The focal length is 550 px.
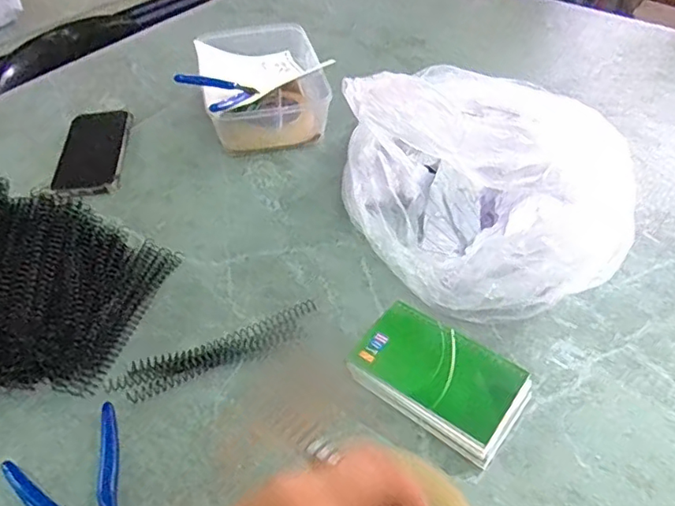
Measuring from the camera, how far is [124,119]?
0.791 metres

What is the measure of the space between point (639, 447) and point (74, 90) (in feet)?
2.885

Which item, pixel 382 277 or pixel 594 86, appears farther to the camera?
pixel 594 86

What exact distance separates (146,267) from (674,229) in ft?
1.884

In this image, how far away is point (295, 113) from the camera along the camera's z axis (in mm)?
734

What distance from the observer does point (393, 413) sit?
17.89 inches

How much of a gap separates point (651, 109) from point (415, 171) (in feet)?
1.401

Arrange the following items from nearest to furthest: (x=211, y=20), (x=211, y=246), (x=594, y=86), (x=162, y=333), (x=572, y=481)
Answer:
1. (x=572, y=481)
2. (x=162, y=333)
3. (x=211, y=246)
4. (x=594, y=86)
5. (x=211, y=20)

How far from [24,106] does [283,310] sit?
0.573 metres

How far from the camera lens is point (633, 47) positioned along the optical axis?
94.7 cm

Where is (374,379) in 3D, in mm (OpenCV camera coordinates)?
(30, 103, 449)

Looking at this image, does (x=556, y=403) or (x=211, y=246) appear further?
(x=211, y=246)

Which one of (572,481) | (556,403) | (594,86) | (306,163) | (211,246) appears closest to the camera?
(572,481)

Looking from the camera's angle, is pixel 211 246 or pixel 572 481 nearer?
pixel 572 481

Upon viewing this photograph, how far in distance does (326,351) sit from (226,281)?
137mm

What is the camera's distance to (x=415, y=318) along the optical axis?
19.52 inches

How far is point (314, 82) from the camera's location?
75.9 centimetres

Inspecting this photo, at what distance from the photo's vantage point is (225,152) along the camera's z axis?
0.729 meters

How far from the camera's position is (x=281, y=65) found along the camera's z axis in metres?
0.848

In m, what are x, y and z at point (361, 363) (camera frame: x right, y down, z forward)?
(0.020, 0.093, 0.462)

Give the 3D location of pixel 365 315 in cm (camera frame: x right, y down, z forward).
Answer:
(2.7, 6.0, 53.3)

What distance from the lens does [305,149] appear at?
2.407 ft

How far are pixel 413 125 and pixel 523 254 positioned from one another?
0.485 feet
